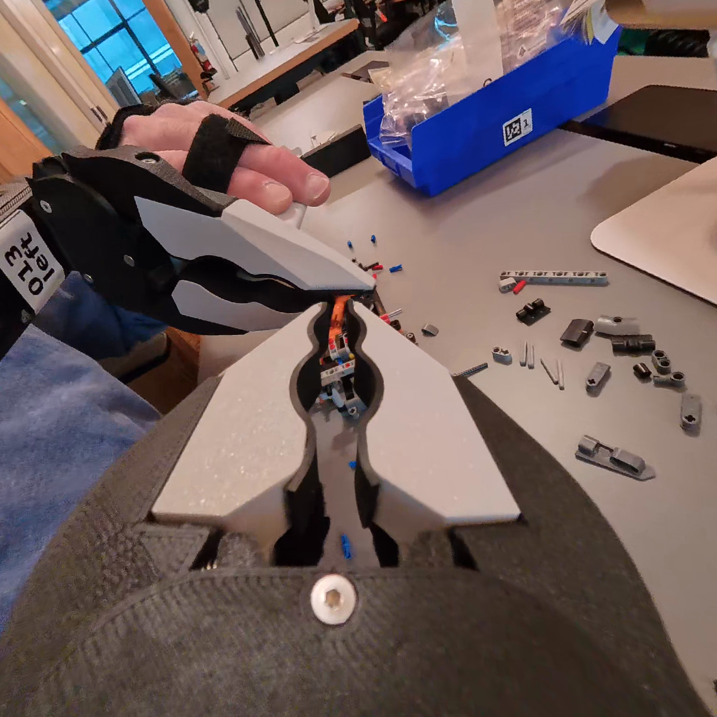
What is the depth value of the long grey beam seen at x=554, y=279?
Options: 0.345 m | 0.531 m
0.345 m
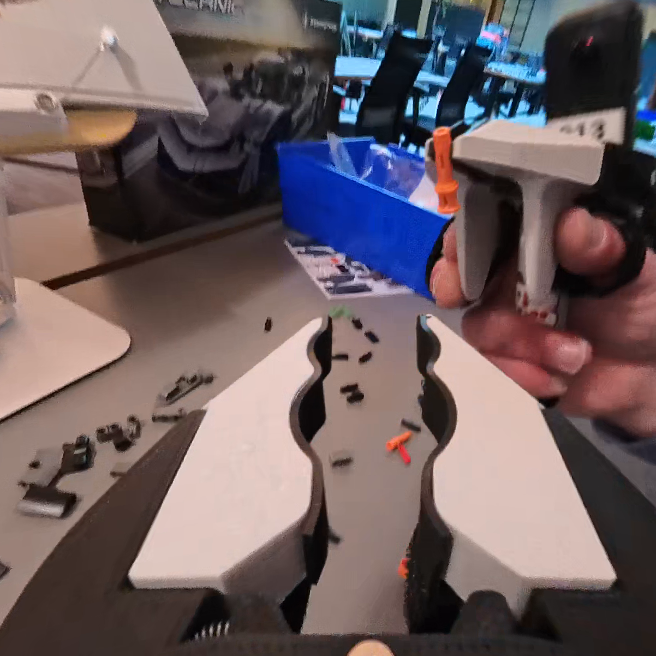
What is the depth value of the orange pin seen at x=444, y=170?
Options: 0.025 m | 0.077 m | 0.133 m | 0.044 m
0.133 m
